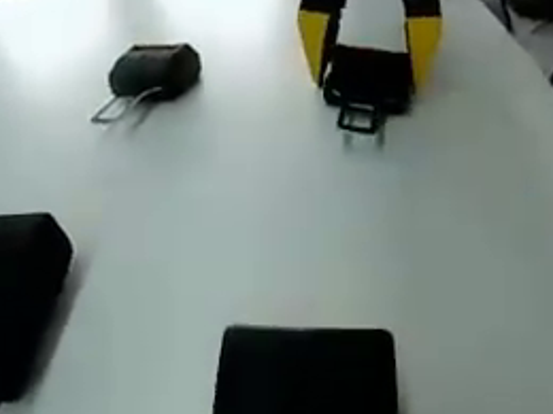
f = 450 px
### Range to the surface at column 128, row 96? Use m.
0.281 m.

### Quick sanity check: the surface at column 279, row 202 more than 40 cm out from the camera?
Nope.

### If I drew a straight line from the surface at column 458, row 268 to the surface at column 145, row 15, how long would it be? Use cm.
39.3 cm.

